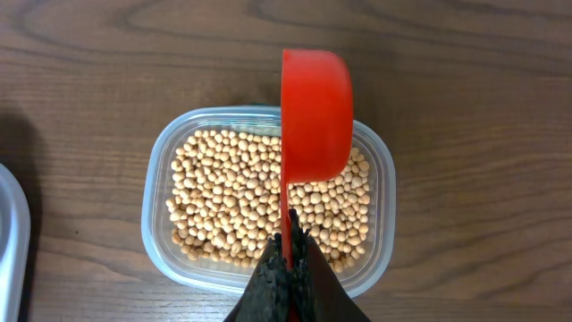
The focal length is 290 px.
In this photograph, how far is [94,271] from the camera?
25.5cm

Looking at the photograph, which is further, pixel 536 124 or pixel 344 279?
pixel 536 124

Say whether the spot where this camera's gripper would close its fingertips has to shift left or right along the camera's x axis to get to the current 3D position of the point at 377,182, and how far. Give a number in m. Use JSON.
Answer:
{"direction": "right", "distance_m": 0.062}

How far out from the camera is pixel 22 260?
0.808ft

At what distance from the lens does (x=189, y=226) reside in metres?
0.198

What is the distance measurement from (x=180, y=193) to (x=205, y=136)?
0.139ft

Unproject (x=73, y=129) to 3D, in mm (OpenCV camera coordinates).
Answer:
(-199, -29, 273)

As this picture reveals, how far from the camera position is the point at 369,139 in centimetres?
18.3

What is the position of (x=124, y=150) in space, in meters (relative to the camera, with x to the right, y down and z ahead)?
(-0.147, -0.008, 0.267)

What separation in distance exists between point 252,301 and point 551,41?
343mm

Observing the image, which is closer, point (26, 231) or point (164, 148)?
point (164, 148)

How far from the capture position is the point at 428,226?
24.3cm

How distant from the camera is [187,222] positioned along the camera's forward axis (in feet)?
0.650

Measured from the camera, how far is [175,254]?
0.190m

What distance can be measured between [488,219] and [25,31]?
469 mm

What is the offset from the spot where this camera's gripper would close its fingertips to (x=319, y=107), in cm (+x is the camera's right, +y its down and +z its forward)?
(1.7, -5.8, 3.8)

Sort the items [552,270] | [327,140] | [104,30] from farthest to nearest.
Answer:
[104,30]
[552,270]
[327,140]

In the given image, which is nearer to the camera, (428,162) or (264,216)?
(264,216)

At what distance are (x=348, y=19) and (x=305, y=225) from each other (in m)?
0.196

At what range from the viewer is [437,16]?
0.267 metres

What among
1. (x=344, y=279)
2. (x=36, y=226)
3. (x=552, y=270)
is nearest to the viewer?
(x=344, y=279)

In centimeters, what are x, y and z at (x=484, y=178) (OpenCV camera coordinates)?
(17.2, 1.6, 24.6)

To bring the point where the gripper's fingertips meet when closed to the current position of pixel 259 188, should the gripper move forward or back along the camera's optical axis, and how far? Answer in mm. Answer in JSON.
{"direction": "forward", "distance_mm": 105}

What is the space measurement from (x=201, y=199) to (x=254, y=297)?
143mm

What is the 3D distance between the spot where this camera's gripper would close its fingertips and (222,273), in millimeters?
110

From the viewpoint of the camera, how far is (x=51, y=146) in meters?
0.272

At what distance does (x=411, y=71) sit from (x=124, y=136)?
0.270 metres
